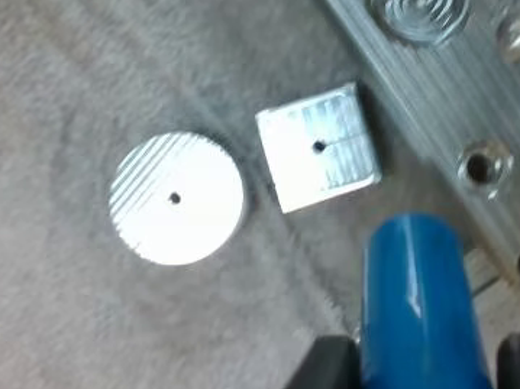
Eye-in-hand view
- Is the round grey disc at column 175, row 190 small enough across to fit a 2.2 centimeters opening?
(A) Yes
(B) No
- B
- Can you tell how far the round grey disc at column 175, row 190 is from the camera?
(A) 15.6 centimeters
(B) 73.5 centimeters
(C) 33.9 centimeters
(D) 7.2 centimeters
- C
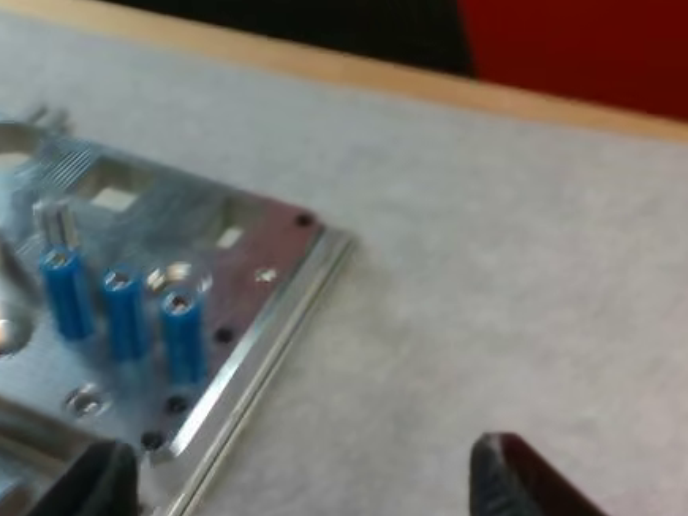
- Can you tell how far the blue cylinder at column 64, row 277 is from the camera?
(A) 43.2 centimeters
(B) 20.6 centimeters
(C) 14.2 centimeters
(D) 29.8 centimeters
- A
